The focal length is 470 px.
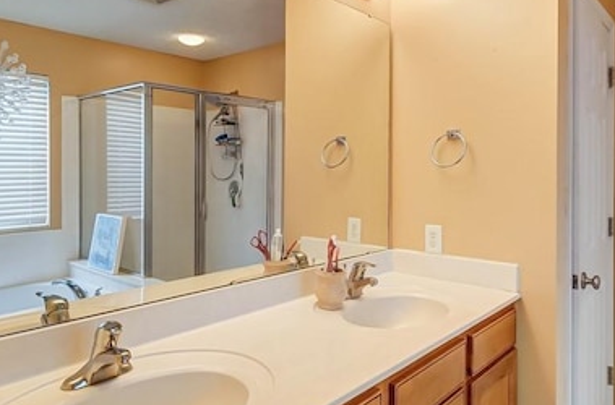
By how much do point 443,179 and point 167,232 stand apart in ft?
3.63

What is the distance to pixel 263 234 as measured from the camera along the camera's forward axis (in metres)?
1.65

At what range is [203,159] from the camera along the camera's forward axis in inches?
60.4

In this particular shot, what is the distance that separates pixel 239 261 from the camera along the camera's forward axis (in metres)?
1.56

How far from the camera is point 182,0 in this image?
4.58 ft

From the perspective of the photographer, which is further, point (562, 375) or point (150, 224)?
point (562, 375)

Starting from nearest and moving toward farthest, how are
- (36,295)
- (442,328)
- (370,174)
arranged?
(36,295) < (442,328) < (370,174)

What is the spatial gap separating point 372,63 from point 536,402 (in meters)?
1.46

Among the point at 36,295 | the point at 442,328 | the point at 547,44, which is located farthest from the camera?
the point at 547,44

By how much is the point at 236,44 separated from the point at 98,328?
0.96 m

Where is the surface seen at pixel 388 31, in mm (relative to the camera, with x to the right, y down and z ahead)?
(357, -756, 2049)

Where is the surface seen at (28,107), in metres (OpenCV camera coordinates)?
(-0.64, -0.22, 1.08)

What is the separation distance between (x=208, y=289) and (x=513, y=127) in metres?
1.21

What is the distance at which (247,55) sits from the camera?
157 centimetres

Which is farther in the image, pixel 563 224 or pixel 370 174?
pixel 370 174

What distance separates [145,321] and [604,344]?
2085mm

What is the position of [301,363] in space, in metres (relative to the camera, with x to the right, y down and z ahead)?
(-0.02, 0.37, 1.10)

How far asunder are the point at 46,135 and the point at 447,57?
57.9 inches

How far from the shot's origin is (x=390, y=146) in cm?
207

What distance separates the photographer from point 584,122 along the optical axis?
1.83 metres

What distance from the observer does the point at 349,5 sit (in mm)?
1891

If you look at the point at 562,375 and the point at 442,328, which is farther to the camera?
the point at 562,375

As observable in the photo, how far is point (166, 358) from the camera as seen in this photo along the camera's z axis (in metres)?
1.13
